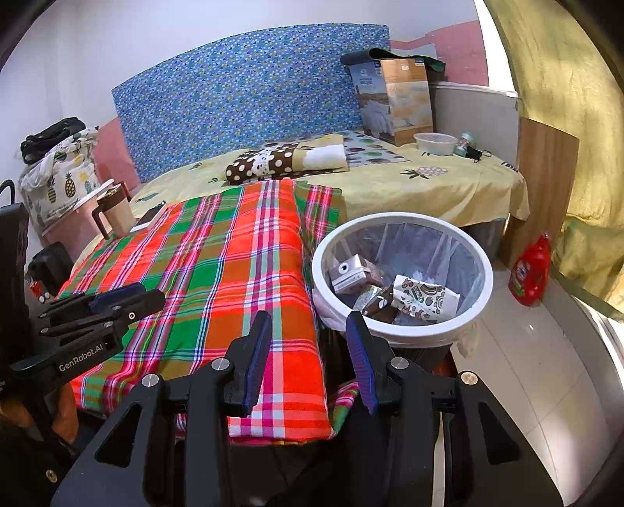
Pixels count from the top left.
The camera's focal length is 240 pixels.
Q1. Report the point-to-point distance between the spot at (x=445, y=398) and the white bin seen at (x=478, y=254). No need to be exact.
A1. 287 millimeters.

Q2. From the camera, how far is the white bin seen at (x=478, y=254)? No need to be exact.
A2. 269 millimeters.

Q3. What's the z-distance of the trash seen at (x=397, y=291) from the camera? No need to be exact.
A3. 255 millimeters.

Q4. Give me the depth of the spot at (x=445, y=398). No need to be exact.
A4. 62 millimeters.

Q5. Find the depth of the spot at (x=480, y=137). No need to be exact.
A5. 817 millimeters.

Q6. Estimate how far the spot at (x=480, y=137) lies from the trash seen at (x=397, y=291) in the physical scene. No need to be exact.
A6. 1121 millimeters.

